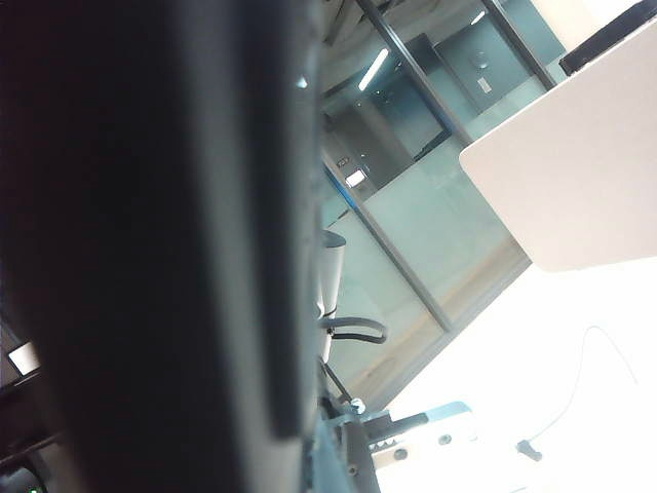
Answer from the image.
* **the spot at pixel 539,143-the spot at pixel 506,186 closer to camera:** the spot at pixel 539,143
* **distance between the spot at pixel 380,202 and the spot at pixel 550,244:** 292.3 cm
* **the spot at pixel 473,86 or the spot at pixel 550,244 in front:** the spot at pixel 550,244
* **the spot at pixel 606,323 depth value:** 73.9 cm
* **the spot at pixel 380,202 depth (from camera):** 384.7 cm
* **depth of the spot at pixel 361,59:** 392.8 cm
